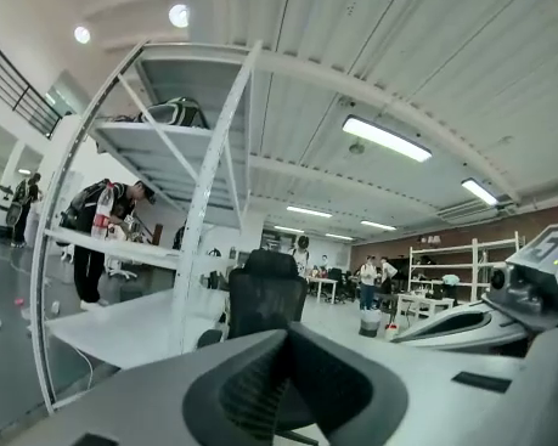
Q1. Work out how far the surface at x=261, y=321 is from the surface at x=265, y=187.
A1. About 3.91 m apart.

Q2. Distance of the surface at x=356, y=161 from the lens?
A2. Around 2.93 m.

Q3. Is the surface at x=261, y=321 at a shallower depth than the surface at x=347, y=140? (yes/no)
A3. Yes.

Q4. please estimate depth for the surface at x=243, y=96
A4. That's 0.85 m.

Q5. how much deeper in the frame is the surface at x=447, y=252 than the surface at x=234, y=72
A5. Roughly 3.03 m farther from the camera.

